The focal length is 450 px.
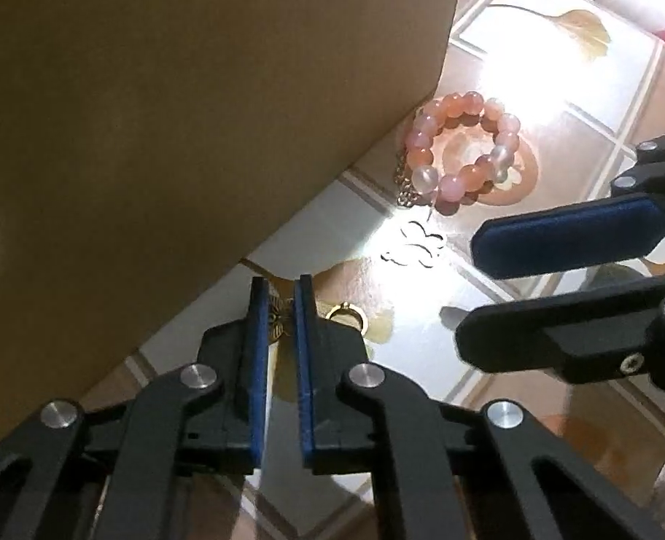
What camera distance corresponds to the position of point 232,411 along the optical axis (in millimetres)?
78

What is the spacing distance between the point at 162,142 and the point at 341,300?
7.8cm

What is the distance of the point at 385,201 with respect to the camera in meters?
0.155

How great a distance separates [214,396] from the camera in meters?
0.079

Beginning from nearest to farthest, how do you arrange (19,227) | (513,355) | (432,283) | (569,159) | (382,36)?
(19,227)
(513,355)
(382,36)
(432,283)
(569,159)

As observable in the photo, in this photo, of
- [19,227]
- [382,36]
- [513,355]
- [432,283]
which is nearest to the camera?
[19,227]

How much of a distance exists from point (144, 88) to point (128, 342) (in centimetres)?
8.0

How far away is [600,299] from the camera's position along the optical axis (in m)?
0.080

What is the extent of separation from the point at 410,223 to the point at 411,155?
2.7 centimetres

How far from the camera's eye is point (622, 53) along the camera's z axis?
18.0 cm

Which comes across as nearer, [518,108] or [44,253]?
[44,253]

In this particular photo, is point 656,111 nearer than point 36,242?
No

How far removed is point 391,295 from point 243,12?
0.095 m

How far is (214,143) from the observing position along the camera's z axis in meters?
0.088

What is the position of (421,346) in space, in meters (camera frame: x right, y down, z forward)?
(0.027, 0.023, 0.131)

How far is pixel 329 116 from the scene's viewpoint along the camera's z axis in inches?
4.80

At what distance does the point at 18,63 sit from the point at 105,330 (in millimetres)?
76

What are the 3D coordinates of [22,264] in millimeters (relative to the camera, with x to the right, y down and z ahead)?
(-54, 2, 66)

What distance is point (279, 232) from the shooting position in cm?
14.7

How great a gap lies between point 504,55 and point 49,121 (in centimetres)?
20.2

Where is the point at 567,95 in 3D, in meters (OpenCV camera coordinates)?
(0.112, -0.075, 0.177)

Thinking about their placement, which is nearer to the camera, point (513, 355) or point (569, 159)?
point (513, 355)

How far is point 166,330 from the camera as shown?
12.8 cm
